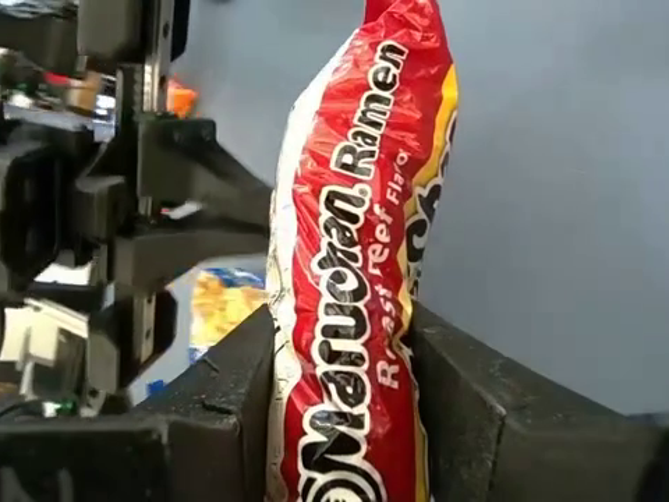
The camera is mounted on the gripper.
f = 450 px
The red packet located at (364, 251) sits 8.8 centimeters from the camera.
The distance of the spot at (208, 307) from the spot at (428, 375) is about 22.2 centimeters.
In this photo, of the spot at (208, 307) and the spot at (165, 393), the more distant one is the spot at (208, 307).
For the spot at (428, 375) versus the spot at (216, 396), the deeper object is the spot at (428, 375).
Relative to the camera, the spot at (358, 412) sits at a depth of 7.8 centimeters.
In camera coordinates, the spot at (400, 188) has a depth of 9.3 centimeters.
In this image, the depth of the spot at (151, 186) is roughly 17.5 centimeters.
